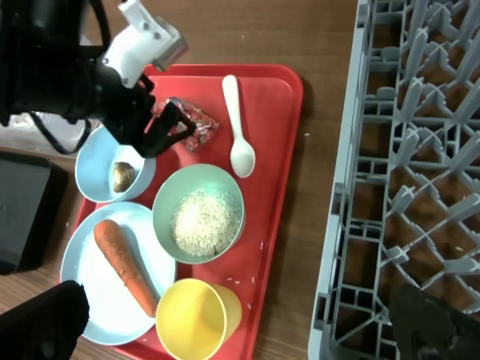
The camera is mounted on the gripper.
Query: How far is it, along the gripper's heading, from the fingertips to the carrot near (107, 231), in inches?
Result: Approximately 11.3 in.
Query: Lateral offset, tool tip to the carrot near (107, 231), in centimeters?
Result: Left 17.2 cm.
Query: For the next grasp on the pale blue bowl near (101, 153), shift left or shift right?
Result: Left.
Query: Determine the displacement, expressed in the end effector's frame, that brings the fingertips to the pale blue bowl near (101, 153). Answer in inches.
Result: Left 7.8 in, down 3.5 in, forward 14.4 in.
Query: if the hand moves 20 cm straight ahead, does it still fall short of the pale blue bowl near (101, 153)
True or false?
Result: True.
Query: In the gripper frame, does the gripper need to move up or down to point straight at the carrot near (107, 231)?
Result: Down.
